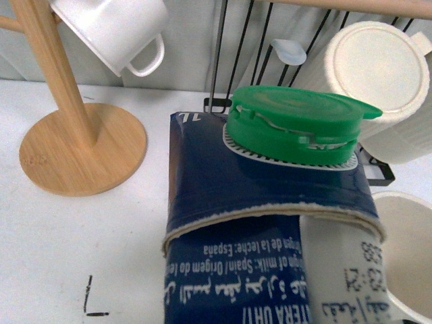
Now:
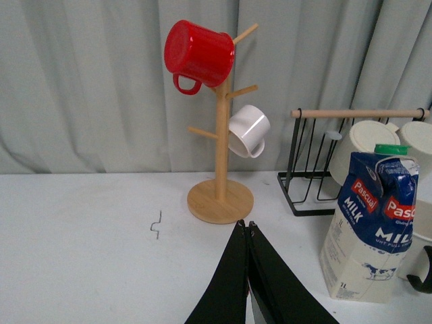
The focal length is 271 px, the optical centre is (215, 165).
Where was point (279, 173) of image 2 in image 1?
[205, 99]
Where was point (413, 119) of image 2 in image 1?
out of view
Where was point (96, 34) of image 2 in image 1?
out of view
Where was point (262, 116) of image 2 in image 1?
out of view
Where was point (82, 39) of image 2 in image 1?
out of view
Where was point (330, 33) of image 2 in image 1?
out of view
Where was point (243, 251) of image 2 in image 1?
on the gripper
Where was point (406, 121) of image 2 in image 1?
out of view
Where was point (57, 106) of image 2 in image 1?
out of view
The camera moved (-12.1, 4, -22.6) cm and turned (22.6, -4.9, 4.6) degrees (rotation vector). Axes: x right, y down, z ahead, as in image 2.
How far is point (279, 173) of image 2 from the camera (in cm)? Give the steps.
Match in image 1: (205, 99)
Lens distortion: small
Without the rotation = (205, 99) rotated by (-22.6, 4.9, -4.6) degrees = (228, 208)
Shift in x = 228 - 279 = -51 px
Pixels from centre = 228 - 215 = 13 px
Depth = (focal length * move right - pixels from centre * move ahead) / shift = (271 * (-12.1) - 13 * (-22.6)) / (-51) = (-3279.1 - (-293.8)) / (-51) = -2985.3 / (-51) = 58.5 cm
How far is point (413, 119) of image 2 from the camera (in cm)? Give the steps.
Match in image 1: out of view, so can't triangulate
Estimated depth ≈ 49.2 cm
